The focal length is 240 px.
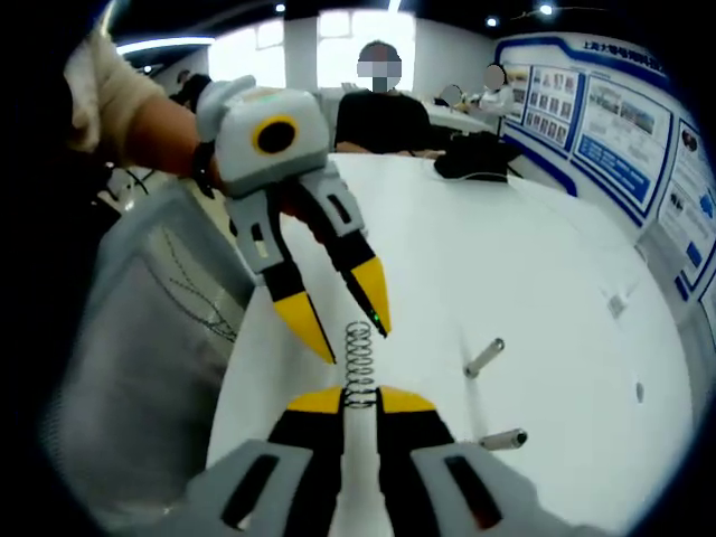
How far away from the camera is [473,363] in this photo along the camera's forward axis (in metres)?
0.187

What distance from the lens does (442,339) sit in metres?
0.225

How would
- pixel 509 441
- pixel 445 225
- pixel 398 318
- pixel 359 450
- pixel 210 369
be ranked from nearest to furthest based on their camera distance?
pixel 509 441, pixel 359 450, pixel 398 318, pixel 210 369, pixel 445 225

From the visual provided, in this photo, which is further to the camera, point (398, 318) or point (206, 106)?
point (398, 318)

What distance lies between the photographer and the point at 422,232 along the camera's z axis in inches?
13.65

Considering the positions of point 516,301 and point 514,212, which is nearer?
point 516,301

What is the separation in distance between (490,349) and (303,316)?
0.473 ft

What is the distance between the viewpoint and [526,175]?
2581mm

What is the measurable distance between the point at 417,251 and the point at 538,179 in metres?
3.310

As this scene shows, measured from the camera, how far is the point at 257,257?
136mm

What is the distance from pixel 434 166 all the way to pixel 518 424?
56.7 cm

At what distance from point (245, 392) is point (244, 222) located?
5.94 inches

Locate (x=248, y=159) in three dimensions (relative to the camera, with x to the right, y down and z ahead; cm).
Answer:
(-6.7, -6.9, 11.6)

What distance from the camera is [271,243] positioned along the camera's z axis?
0.457 ft

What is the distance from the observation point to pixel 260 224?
14.1 centimetres

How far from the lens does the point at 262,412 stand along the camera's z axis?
0.168 m

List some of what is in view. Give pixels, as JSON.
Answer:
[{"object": "spring", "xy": [358, 360]}]

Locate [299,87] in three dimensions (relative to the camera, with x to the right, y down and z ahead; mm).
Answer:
(-1166, -3505, 3218)
